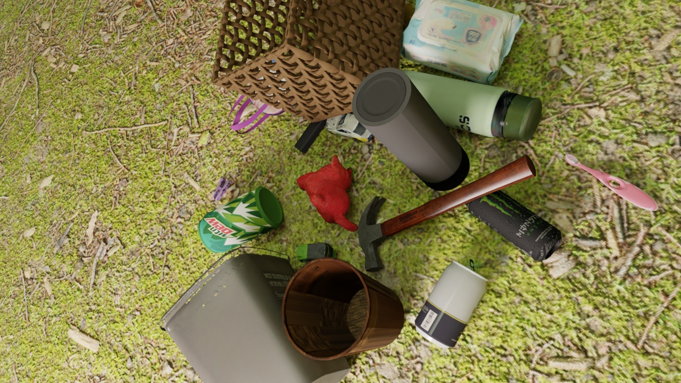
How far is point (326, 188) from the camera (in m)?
0.79
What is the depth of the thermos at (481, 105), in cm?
77.2
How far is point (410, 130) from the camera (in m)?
0.66
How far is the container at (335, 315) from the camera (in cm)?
70.9
